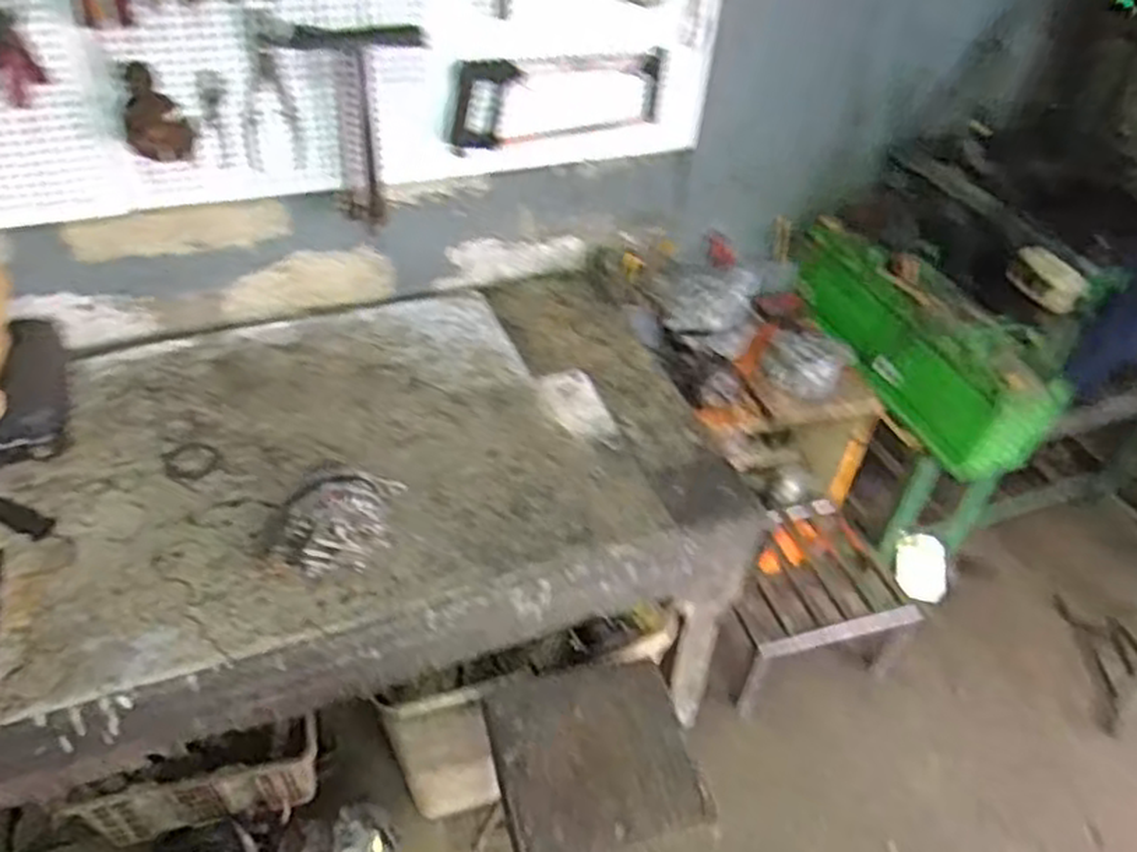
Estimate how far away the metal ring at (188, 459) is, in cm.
126.6
